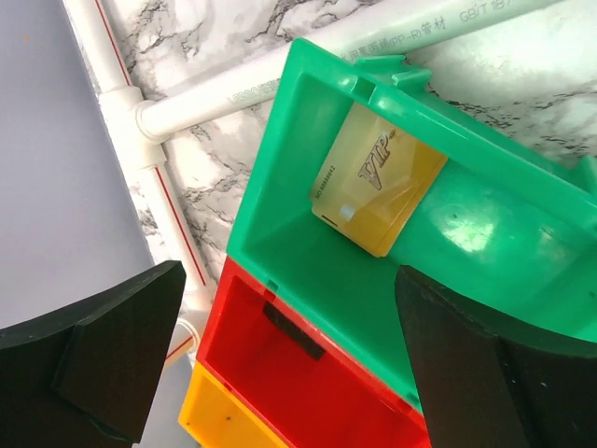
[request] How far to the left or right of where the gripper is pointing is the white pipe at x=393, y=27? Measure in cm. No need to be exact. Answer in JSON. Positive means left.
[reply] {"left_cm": -5}
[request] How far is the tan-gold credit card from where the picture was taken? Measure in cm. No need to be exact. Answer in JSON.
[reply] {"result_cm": 20}
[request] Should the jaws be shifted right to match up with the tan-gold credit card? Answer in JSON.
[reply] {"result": true}
